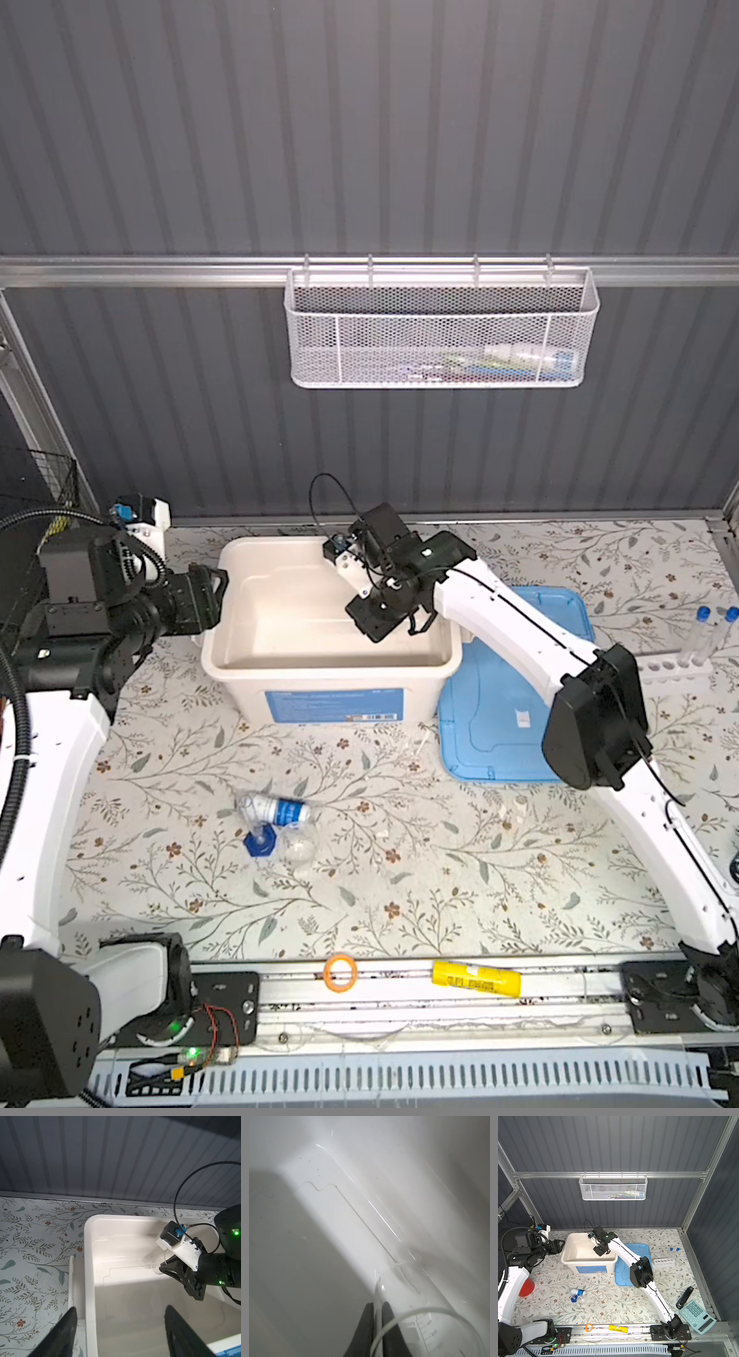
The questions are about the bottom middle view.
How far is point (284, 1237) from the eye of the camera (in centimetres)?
17.1

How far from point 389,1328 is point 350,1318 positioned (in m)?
0.114

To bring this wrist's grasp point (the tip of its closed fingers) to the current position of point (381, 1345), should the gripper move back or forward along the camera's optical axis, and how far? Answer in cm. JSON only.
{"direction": "back", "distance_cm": 2.7}

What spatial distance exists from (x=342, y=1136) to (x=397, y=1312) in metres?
0.208

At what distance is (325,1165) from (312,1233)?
81 mm

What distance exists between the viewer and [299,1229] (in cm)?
17.1

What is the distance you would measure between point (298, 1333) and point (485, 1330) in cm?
22.8

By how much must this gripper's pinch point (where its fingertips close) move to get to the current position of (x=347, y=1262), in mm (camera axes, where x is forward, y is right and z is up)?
(73, -32, 19)

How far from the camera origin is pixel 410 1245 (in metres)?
0.166

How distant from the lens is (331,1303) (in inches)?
6.63

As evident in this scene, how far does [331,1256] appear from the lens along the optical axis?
0.555ft

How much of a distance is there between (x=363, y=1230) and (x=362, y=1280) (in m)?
0.057

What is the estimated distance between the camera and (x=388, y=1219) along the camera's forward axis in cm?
16.7

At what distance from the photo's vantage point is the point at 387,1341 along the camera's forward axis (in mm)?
63

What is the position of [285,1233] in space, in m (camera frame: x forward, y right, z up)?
(0.171, -0.101, 0.003)

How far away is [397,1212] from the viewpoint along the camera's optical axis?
0.548 ft

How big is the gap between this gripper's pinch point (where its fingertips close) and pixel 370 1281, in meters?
0.072

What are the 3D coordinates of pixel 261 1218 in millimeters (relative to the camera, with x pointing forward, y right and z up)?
(172, -129, 21)

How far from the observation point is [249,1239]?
0.172 meters

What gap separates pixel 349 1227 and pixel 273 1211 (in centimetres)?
9.3

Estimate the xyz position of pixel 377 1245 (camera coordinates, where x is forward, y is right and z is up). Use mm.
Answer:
(167, 10, -11)

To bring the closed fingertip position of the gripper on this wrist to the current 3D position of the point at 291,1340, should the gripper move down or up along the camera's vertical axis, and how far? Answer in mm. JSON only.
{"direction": "down", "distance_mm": 67}
